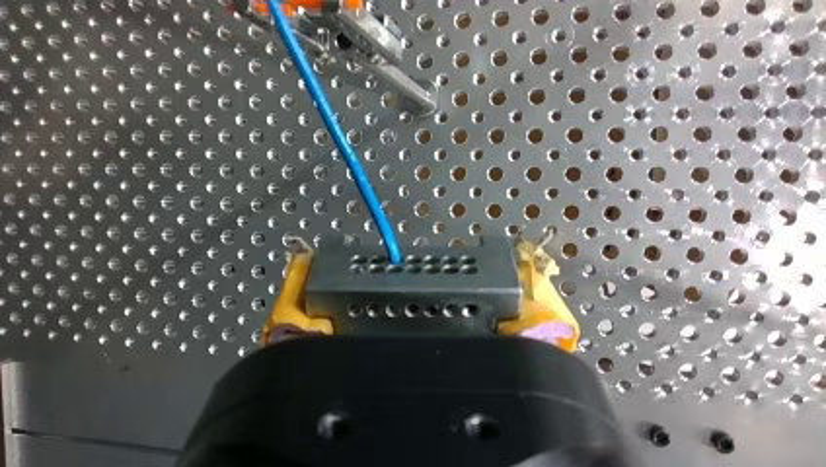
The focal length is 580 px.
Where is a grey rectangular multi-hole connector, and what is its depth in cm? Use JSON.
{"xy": [450, 292], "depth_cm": 11.6}
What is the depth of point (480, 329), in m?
0.120
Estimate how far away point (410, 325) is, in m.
0.120
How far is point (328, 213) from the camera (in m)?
0.337
